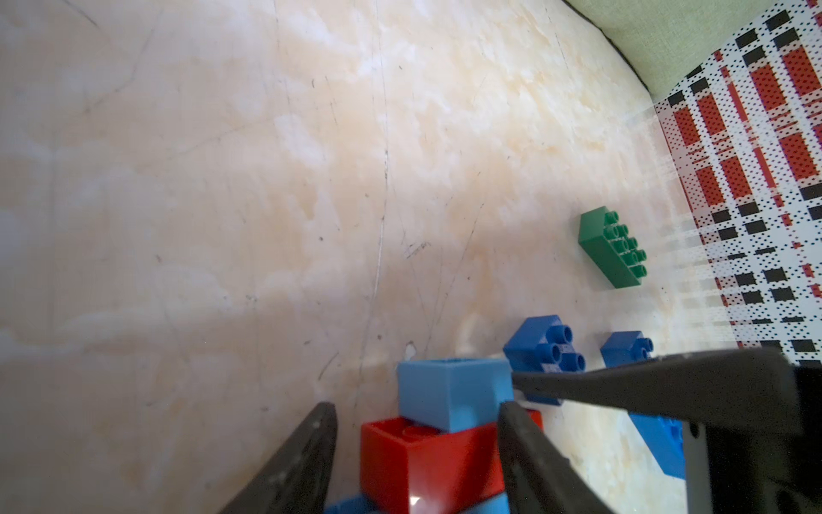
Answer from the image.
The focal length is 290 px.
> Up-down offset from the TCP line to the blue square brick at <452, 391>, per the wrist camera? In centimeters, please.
up: 0.9 centimeters
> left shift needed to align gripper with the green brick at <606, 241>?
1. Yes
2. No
2
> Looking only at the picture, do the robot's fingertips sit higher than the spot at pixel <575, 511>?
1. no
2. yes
2
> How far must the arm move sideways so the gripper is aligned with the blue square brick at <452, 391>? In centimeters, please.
right: 1.2 centimeters
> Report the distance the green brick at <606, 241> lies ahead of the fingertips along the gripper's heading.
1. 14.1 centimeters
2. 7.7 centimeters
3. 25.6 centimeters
1
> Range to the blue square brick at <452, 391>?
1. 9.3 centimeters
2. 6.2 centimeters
1
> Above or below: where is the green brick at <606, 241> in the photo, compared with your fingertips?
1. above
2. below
1
